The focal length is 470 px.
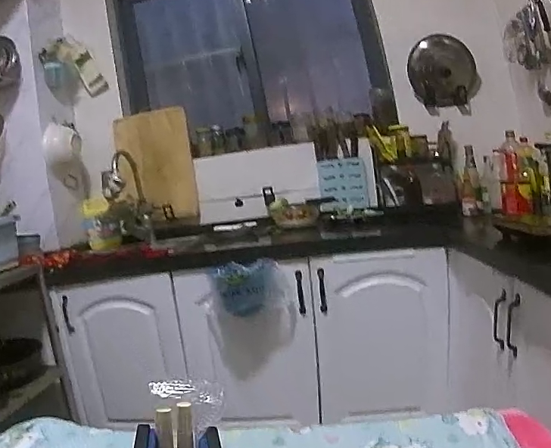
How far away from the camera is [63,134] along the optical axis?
5.603ft

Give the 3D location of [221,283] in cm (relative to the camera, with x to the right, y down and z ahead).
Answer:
(-15.1, 16.5, 128.2)

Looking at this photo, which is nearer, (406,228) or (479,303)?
(479,303)

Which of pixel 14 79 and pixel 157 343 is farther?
pixel 14 79

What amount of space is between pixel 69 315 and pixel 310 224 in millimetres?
881

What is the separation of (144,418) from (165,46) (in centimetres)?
163.0

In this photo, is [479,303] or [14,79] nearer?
[479,303]

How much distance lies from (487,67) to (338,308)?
1229mm

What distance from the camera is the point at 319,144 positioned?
1857 mm

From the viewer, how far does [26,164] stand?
162.4 centimetres

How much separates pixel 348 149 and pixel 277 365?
3.002ft

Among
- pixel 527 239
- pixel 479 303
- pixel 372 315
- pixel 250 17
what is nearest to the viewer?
pixel 527 239

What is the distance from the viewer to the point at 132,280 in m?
1.361

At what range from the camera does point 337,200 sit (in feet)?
5.856

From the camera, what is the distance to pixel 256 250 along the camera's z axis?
4.363 feet

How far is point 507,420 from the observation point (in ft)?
1.775

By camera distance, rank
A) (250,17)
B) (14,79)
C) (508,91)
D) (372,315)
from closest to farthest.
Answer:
(372,315)
(14,79)
(508,91)
(250,17)

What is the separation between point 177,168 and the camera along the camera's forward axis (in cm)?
185.6

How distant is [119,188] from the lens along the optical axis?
1.537m

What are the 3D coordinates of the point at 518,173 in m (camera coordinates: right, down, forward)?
(0.804, -0.202, 1.379)

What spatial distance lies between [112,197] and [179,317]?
51.7 cm

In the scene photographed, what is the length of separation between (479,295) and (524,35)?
1101 mm

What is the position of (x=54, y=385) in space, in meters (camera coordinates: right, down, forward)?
(-0.731, 0.524, 1.348)
